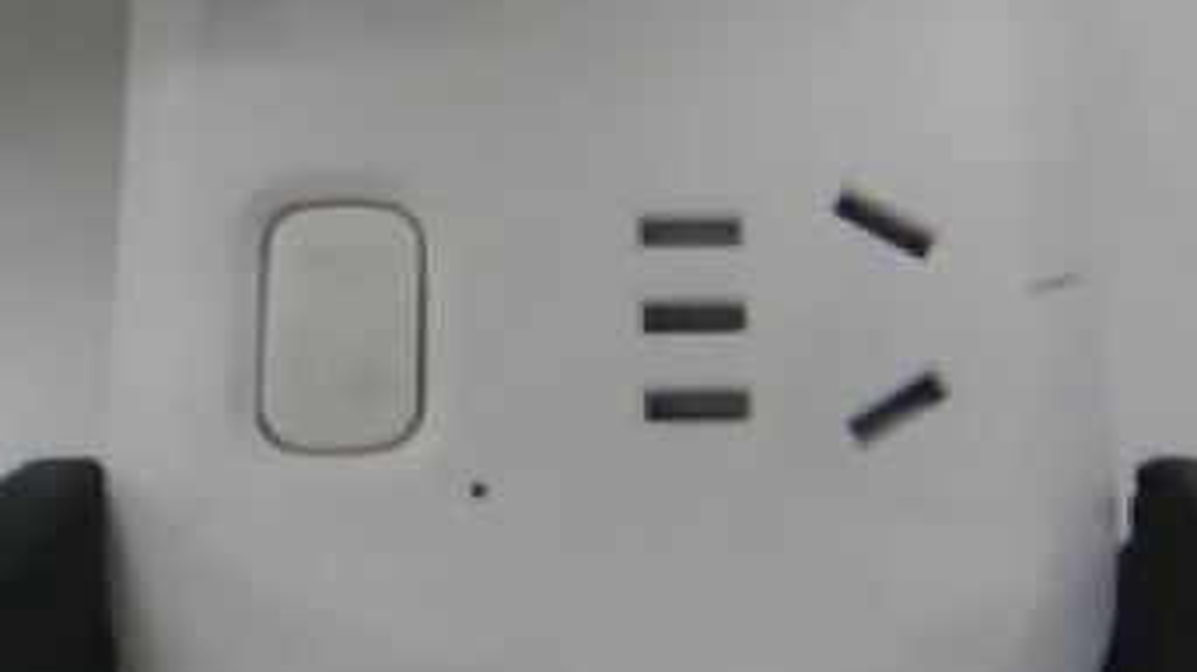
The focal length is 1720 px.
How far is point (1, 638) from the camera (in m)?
0.099
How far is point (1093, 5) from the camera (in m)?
0.169
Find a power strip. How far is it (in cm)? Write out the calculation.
Location: (610, 432)
Edges: (131, 122), (1069, 122)
Size in the image = 1069 - 131 = 938 px
Real size: about 7.1 cm
Depth = focal length * real size / size in the image = 1720 * 7.1 / 938 = 13.0 cm
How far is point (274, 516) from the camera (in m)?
0.118
